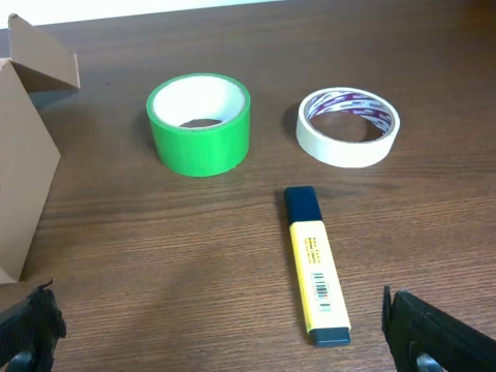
If one person said the green tape roll at pixel (x=200, y=151) is left of the white tape roll at pixel (x=343, y=154) and another said the white tape roll at pixel (x=343, y=154) is left of the green tape roll at pixel (x=200, y=151), which claim would be right, the first claim or the second claim?
=> The first claim.
If the image were rotated 90 degrees clockwise, would the green tape roll at pixel (x=200, y=151) be below or above the white tape roll at pixel (x=343, y=154)?
=> Above.
